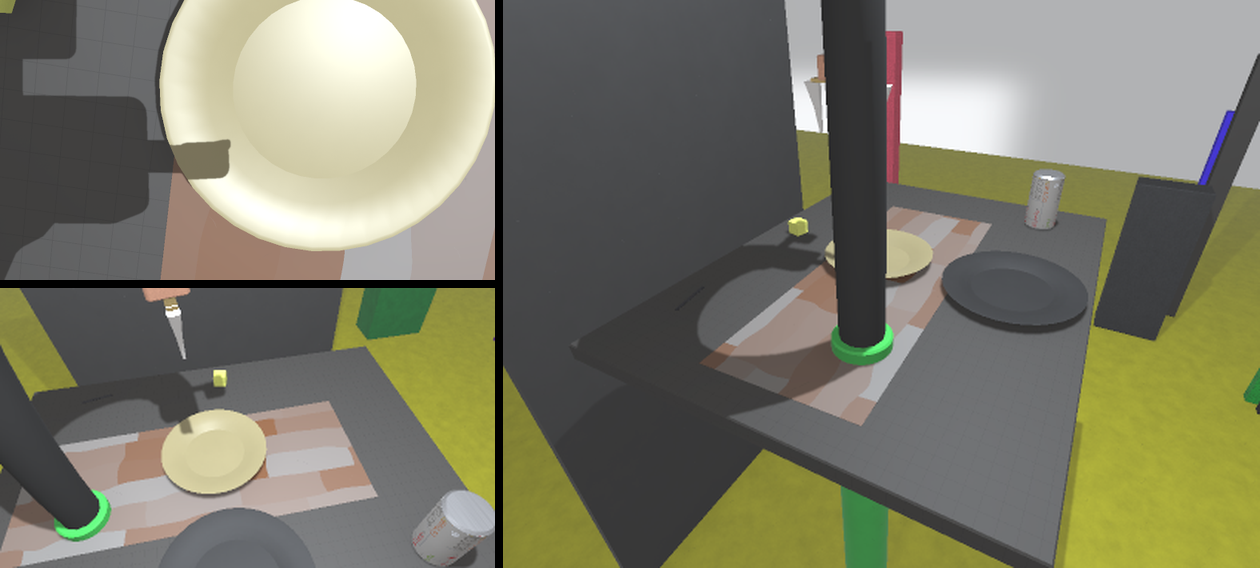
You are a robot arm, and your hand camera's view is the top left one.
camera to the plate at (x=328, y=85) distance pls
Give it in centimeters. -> 33.9
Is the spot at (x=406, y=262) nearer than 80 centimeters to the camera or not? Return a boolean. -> True
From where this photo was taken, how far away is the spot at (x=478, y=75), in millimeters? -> 323
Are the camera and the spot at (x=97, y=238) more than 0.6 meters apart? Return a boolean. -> False
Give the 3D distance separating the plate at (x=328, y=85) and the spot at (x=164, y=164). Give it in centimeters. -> 12.1
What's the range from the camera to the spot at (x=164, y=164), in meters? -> 0.356
